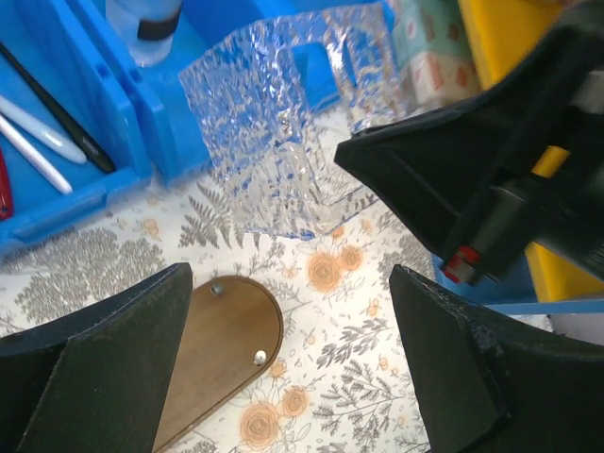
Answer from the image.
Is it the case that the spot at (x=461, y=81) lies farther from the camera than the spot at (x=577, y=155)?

yes

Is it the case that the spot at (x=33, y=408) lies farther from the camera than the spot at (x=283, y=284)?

no

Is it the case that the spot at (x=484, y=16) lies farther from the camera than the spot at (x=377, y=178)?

yes

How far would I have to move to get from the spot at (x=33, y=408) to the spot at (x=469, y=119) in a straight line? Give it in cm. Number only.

15.0

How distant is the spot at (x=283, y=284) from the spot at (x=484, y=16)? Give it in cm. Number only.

39.3

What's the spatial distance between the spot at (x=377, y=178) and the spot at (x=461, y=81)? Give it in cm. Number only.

41.4

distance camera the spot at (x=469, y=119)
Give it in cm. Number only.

13.6

